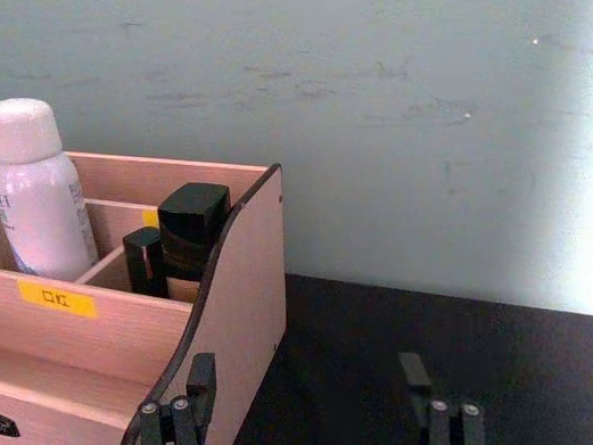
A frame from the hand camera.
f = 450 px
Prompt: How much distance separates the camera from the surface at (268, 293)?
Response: 30.2 centimeters

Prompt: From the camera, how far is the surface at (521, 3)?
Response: 29.9 centimeters

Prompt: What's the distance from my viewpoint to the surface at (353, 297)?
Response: 39.1 centimeters

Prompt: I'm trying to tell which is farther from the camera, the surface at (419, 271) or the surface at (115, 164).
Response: The surface at (419, 271)

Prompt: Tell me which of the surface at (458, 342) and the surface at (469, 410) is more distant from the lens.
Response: The surface at (458, 342)

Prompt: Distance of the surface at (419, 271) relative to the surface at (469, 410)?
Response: 28.0 centimeters

